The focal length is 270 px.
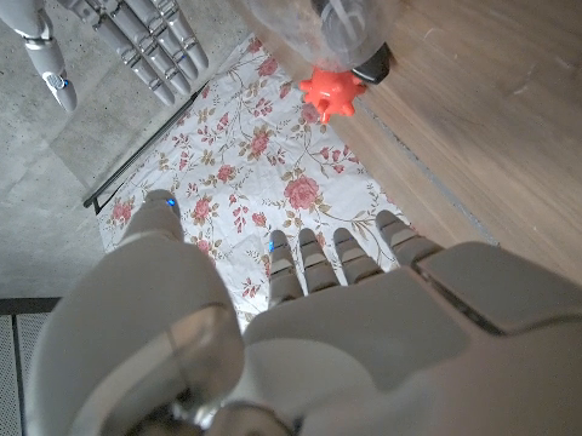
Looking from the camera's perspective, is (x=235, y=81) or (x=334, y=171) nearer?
(x=334, y=171)

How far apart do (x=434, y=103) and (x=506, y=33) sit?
0.272ft

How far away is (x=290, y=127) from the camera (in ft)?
2.34

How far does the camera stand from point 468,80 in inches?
6.41

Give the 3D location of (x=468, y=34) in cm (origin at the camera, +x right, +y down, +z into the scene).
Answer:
(8.7, -8.3, 14.2)

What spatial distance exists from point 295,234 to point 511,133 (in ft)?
1.67

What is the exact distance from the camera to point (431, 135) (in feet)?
0.80

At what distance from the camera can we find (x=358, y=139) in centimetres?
48.9

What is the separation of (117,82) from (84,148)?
25.0cm

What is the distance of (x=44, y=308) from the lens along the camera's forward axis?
1278 mm

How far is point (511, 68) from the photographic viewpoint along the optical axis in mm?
134

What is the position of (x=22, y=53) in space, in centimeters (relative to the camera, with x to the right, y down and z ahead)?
(-65.8, -37.0, 61.9)

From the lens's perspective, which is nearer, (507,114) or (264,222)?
(507,114)

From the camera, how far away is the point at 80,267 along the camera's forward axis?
1277mm

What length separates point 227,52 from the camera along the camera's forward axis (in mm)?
892

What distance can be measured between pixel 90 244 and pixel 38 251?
0.19m

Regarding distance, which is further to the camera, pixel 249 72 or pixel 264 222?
pixel 249 72

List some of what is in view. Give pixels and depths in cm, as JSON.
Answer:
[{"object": "orange spiky ball", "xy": [330, 93], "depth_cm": 27.9}]
